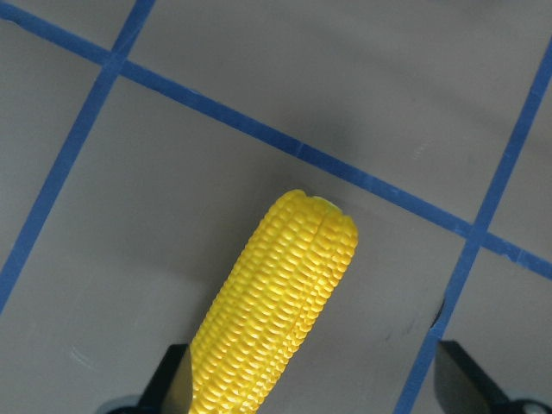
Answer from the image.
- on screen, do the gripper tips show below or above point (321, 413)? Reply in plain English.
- The gripper tips appear above point (321, 413) in the photo.
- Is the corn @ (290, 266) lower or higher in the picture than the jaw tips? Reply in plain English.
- The corn @ (290, 266) is higher in the picture.
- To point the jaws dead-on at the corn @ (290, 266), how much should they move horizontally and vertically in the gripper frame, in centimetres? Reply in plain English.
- The alignment correction needed for the corn @ (290, 266) in the gripper's own frame is 0.7 centimeters to the left and 2.7 centimeters up.
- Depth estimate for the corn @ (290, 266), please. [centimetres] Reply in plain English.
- The corn @ (290, 266) sits 18.9 centimeters from the camera.
